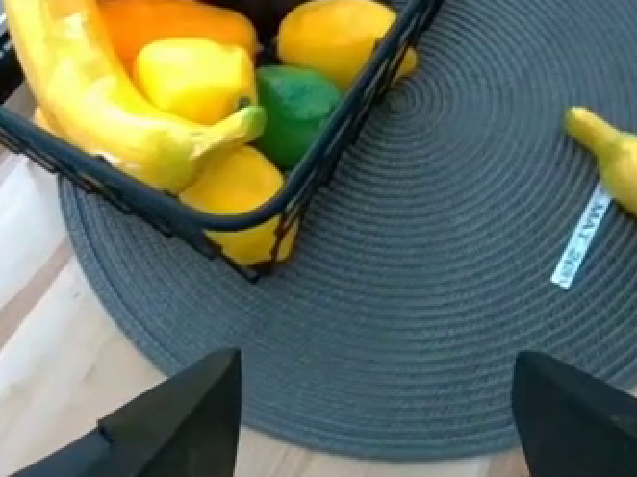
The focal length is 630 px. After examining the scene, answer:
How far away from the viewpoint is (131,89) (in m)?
0.266

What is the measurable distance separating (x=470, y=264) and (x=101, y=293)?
18.3cm

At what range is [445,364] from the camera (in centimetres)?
28.5

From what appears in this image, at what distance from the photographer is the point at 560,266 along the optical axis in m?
0.301

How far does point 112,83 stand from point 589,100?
24.5 cm

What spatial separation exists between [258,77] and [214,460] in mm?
235

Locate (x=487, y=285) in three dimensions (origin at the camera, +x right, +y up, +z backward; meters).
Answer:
(0.082, -0.023, -0.300)

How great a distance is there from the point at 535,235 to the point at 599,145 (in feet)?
0.185

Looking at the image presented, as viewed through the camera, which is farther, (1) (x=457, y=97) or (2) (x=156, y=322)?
(1) (x=457, y=97)

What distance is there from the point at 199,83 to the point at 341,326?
12.6 cm

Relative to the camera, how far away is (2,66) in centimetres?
35.8

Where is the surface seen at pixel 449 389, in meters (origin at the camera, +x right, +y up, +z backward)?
(0.060, -0.069, -0.281)

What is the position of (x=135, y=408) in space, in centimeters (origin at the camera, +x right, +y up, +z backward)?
(-2.4, -2.2, -8.0)

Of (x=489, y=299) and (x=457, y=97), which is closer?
(x=489, y=299)

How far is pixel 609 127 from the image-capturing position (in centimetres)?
31.4

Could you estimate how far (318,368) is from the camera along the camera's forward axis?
0.947 feet

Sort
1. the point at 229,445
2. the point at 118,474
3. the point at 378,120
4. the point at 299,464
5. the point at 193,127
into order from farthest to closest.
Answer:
the point at 378,120, the point at 299,464, the point at 193,127, the point at 229,445, the point at 118,474

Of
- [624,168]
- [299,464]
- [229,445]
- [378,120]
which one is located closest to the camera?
[229,445]

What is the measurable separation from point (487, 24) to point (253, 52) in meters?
0.140

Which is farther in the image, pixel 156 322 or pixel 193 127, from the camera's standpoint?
pixel 156 322

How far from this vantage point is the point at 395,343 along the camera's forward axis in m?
0.291

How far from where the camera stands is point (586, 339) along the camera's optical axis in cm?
28.6

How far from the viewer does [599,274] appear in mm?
298
